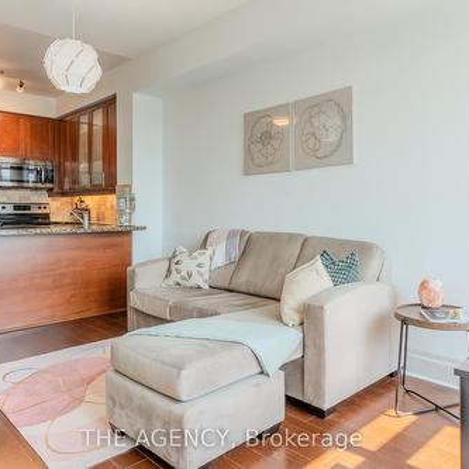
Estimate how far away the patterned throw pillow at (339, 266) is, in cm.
271.9
